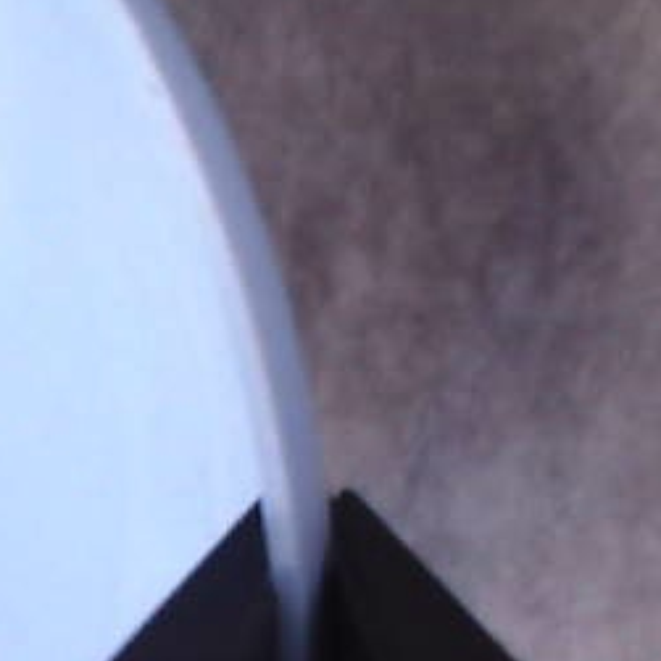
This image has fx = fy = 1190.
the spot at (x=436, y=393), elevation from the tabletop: 0.0 inches
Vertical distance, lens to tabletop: 7.5 inches
